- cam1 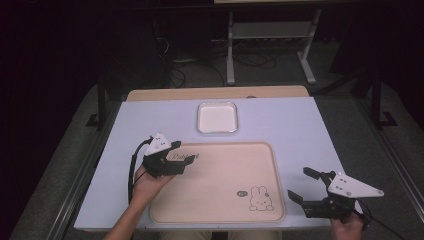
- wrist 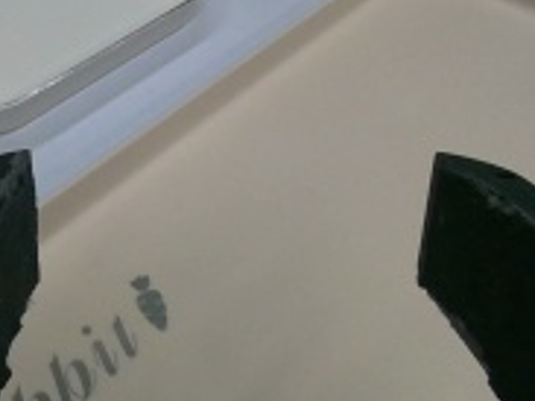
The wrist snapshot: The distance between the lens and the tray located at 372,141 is 26 centimeters.
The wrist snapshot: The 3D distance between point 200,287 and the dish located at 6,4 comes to 19 centimeters.
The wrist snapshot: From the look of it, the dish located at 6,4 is 31 centimeters from the camera.
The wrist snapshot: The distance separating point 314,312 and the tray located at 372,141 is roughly 8 centimeters.
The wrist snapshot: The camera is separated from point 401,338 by 21 centimeters.
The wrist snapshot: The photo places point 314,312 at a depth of 21 centimeters.
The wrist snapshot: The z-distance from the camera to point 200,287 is 21 centimeters.
